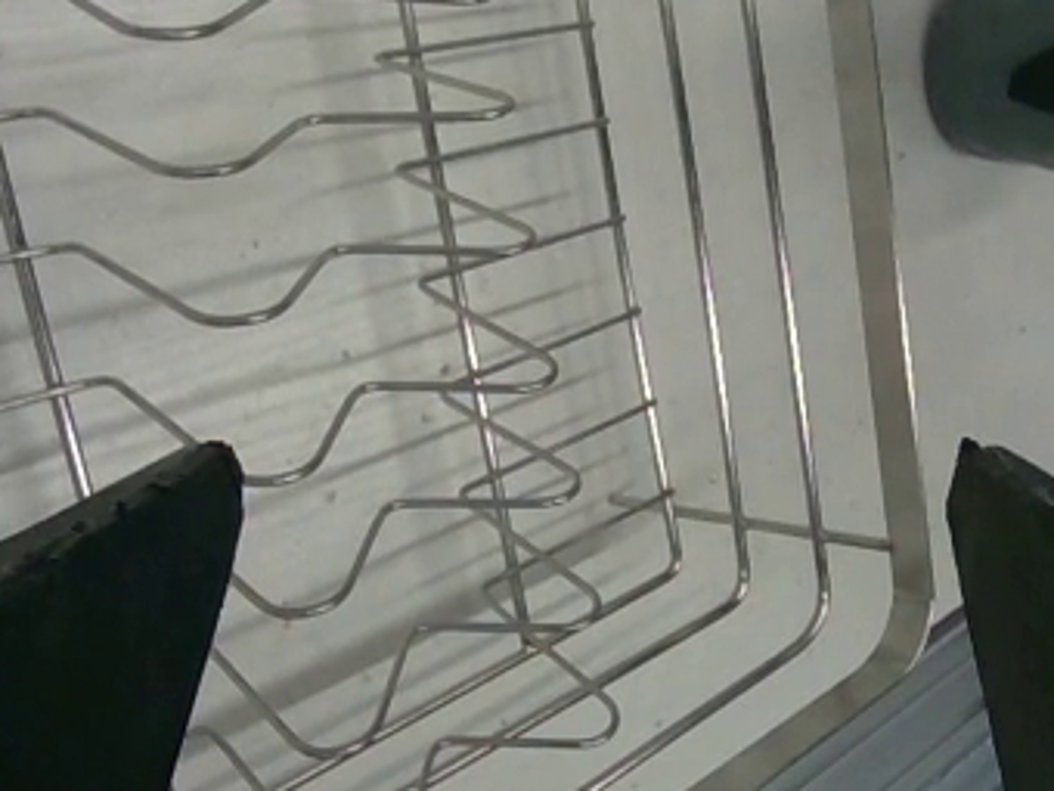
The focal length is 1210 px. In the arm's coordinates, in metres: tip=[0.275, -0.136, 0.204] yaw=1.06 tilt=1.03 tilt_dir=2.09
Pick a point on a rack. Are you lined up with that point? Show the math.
Rack: pixel (156, 48)
Going straight down, the gripper lands at: (83, 406)
Gap right in the picture ≈ 0.016 m
Gap up in the picture ≈ 0.089 m
Picture right, in the arm's axes = (cos(yaw), sin(yaw)) = (cos(1.06), sin(1.06)) = (0.489, 0.872)
Picture up, in the arm's axes = (-sin(yaw), cos(yaw)) = (-0.872, 0.489)
Move = gap right * picture right + gap up * picture up = 0.016 * (0.489, 0.872) + 0.089 * (-0.872, 0.489) = (-0.070, 0.057) m
New position = tip + move = (0.275, -0.136) + (-0.070, 0.057) = (0.205, -0.079) m
Length of the move = sqrt((-0.070)^2 + 0.057^2) = 0.090 m
Lined up (within 0.02 m)? 0.090 >= 0.02, so no
